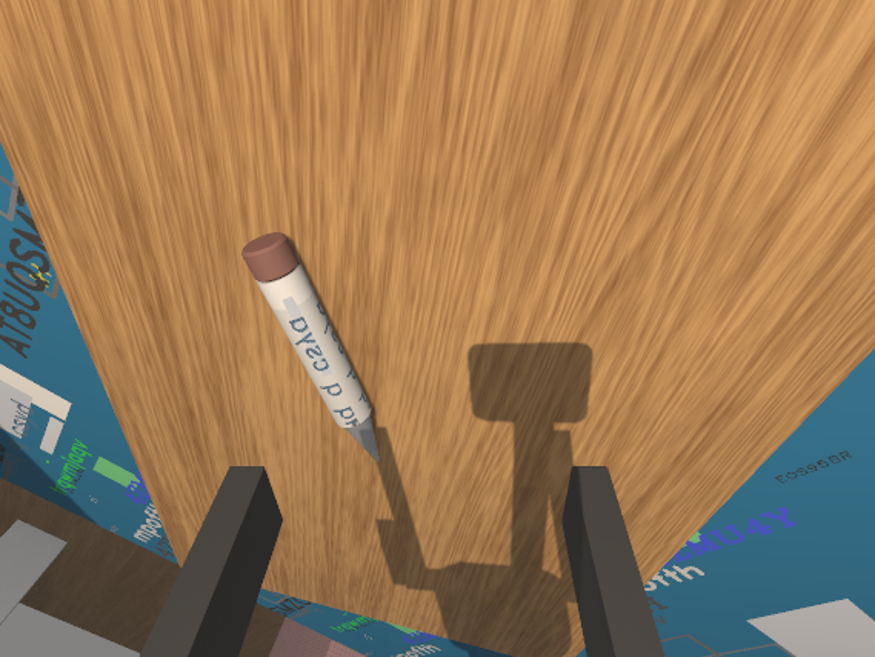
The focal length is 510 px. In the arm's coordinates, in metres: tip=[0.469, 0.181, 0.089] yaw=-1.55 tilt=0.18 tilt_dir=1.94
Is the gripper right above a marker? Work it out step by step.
Marker: pixel (311, 334)
Going straight down, the gripper lands at: (475, 294)
Gap right in the image ≈ -0.059 m
Gap up in the image ≈ -0.015 m
Image right, in the arm's axes = (cos(yaw), sin(yaw)) = (cos(-1.55), sin(-1.55)) = (0.021, -1.000)
Image up, in the arm's axes = (-sin(yaw), cos(yaw)) = (1.000, 0.021)
Move = gap right × image right + gap up × image up = -0.059 × (0.021, -1.000) + (-0.015) × (1.000, 0.021) = (-0.016, 0.059) m
Target = tip + move = (0.469, 0.181) + (-0.016, 0.059) = (0.453, 0.240) m
Length of the move = √((-0.016)² + 0.059²) = 0.061 m
Lined up (within 0.02 m)? 0.061 ≥ 0.02, so no
